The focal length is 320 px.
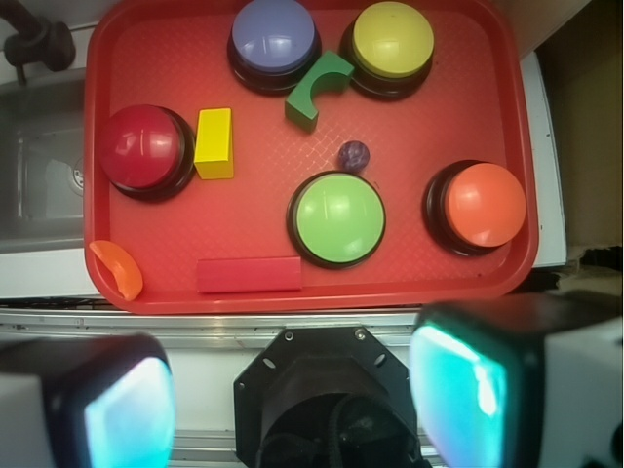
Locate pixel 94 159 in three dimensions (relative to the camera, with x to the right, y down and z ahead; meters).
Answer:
(-0.182, -0.071, 0.279)

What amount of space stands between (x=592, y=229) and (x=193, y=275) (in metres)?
0.373

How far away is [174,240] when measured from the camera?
289 mm

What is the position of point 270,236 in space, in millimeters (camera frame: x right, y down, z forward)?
(-23, -2, 290)

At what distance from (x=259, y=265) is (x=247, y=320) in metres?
0.050

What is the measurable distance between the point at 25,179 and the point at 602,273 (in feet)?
1.851

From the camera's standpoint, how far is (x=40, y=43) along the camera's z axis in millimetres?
270

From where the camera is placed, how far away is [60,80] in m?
0.303

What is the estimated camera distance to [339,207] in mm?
261

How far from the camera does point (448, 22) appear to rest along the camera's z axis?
30.4 centimetres

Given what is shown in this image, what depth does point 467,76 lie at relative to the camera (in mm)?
301

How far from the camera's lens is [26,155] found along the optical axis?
30.1 cm

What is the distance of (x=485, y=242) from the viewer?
0.861 feet

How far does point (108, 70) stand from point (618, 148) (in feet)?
1.539

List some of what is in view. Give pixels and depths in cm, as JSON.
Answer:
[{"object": "yellow wedge", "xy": [214, 142], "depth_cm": 27.5}, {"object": "long red bar", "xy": [249, 275], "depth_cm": 27.6}, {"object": "green arch", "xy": [317, 89], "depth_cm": 28.3}, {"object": "red tray", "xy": [106, 117], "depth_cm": 29.3}]
